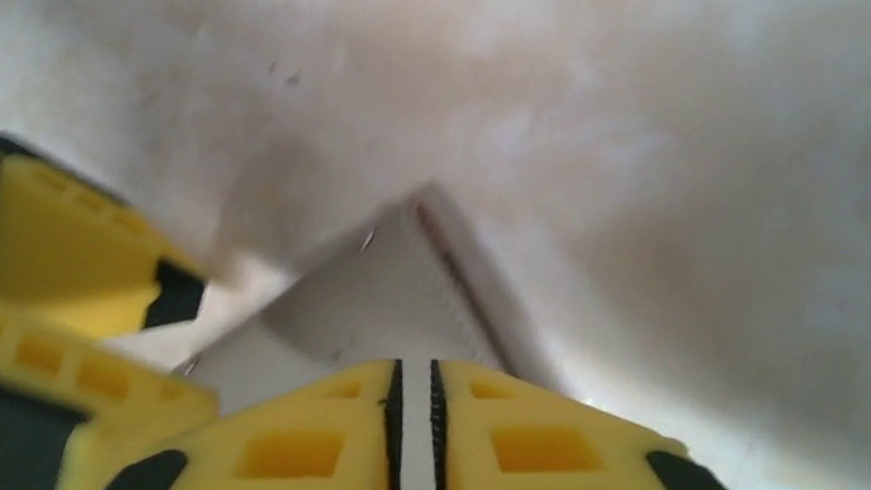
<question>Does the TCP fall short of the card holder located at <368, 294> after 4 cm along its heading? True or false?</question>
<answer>True</answer>
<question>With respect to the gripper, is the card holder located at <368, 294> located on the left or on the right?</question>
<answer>Left</answer>
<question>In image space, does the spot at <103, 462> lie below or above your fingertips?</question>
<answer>Below</answer>
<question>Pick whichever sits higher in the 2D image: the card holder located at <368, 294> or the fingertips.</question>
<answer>The card holder located at <368, 294></answer>
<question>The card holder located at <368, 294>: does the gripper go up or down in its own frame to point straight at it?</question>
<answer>Down</answer>
